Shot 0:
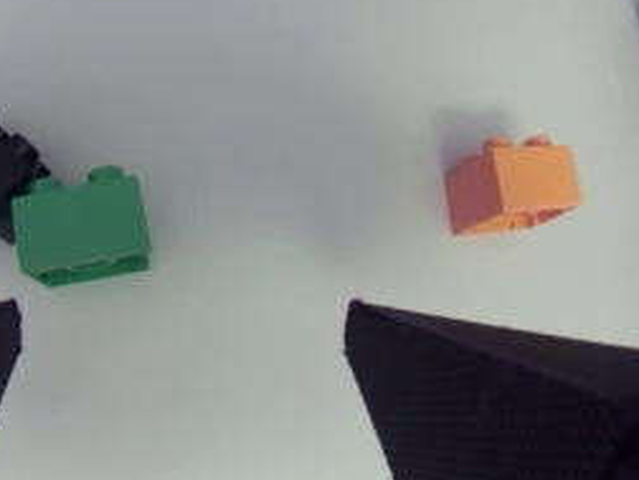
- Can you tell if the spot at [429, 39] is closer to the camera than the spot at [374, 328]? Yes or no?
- No
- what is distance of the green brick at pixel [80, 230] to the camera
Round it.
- 13 cm
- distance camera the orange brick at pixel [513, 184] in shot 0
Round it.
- 16 cm
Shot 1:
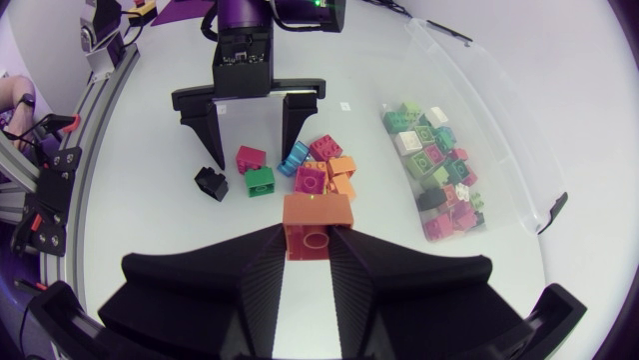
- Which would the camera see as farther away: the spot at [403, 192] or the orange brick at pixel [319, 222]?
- The spot at [403, 192]
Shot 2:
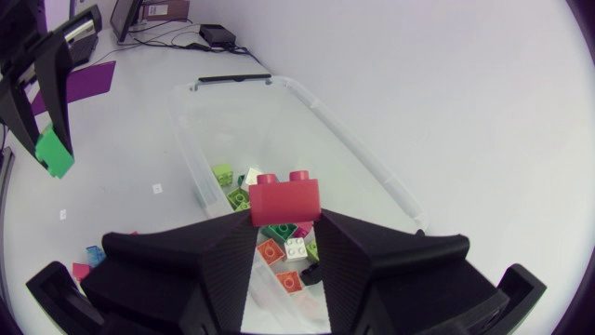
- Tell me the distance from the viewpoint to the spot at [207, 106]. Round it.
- 25 cm
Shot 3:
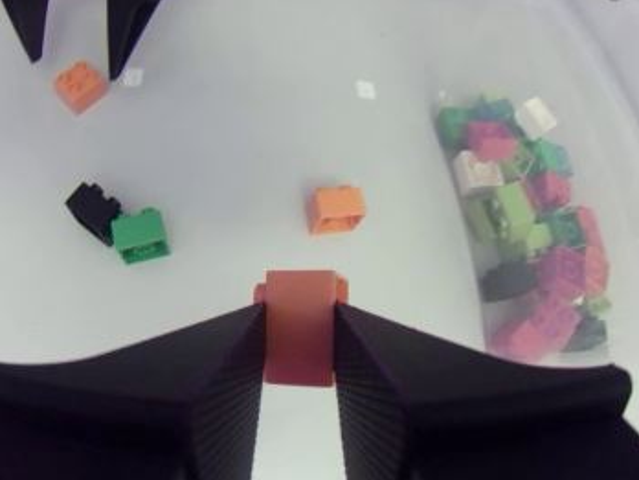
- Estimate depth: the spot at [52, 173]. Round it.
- 25 cm
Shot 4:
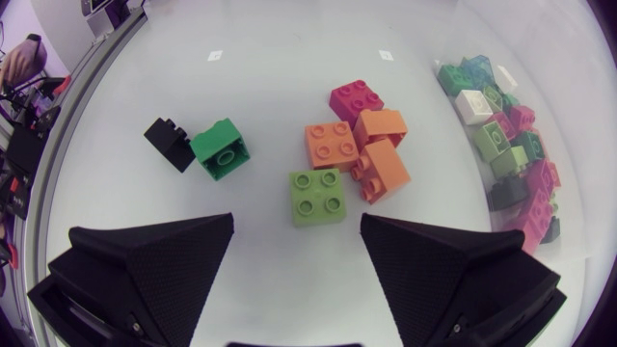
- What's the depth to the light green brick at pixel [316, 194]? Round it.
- 13 cm
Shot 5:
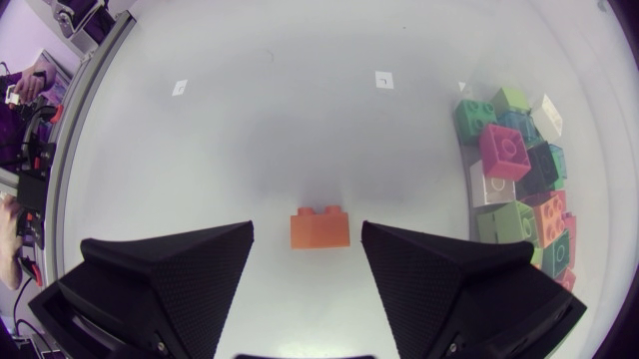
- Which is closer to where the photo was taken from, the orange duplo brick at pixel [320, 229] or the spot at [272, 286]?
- The orange duplo brick at pixel [320, 229]
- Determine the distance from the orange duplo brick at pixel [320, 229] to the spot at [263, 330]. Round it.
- 9 cm
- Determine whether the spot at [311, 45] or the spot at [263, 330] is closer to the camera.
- The spot at [263, 330]
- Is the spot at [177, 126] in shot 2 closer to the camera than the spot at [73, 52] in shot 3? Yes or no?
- Yes
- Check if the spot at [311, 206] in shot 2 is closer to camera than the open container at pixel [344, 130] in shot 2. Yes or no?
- Yes
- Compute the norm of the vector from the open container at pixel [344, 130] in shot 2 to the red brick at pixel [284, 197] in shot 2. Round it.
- 19 cm
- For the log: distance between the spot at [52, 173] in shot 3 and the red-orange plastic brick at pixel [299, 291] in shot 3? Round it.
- 25 cm
